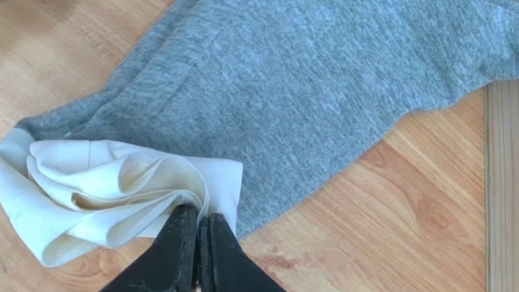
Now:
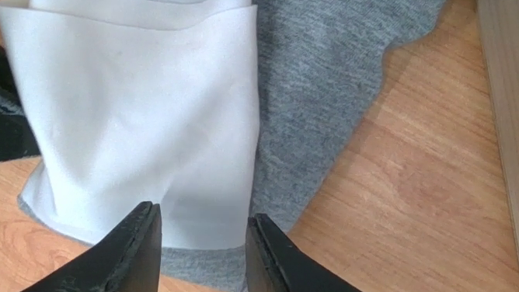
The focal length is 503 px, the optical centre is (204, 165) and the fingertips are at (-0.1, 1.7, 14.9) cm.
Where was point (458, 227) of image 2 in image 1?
[451, 251]
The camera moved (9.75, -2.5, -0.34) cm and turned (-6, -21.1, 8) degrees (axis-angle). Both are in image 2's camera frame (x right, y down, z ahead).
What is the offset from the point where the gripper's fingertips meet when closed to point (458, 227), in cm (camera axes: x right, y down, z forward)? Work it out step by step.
Match in image 1: (451, 251)
Lens distortion: small
With the camera's turn undone = (451, 251) rotated by (6, 21.1, -8) degrees = (753, 154)
Parallax in x = 753 - 458 = 295 px
Pixels from centre = 753 - 204 = 549 px
Depth = (focal length * move right - pixels from centre * move ahead) / parallax = (503 * 9.75 - 549 * (-0.34)) / 295 = (4904.25 - (-186.66)) / 295 = 5090.91 / 295 = 17.3 cm
Right of the camera = (x - centre x) * depth / focal length = (458 - 204) * 17.3 / 503 = 8.7 cm
Down from the camera = (y - centre y) * depth / focal length = (227 - 165) * 17.3 / 503 = 2.1 cm
From the fingertips = (right, down, depth) - fingertips = (8.7, 2.1, 17.3) - (-0.1, 1.7, 14.9) = (8.8, 0.4, 2.4) cm
Would the fingertips close on that exact spot? no
